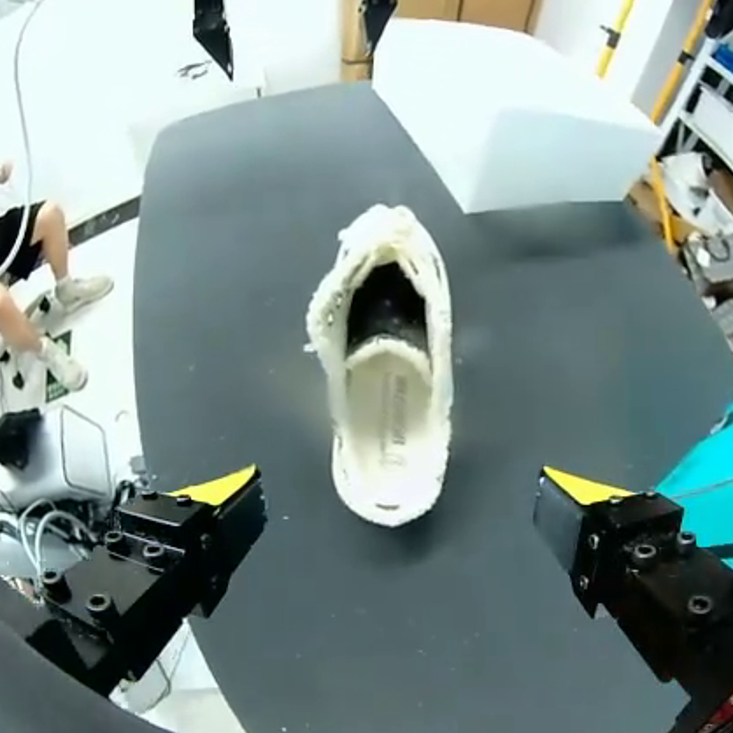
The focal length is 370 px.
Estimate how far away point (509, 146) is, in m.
0.327
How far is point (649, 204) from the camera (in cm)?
165.7
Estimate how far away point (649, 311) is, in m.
0.371
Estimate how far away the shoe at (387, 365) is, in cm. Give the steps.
True span ~ 7.7 cm
Edge pixels: (322, 367), (451, 364)
Span in pixels = sqrt((451 - 322)**2 + (367 - 364)**2) = 129 px
Depth = focal length * true span / span in pixels = 370 * 7.7 / 129 = 22.1 cm
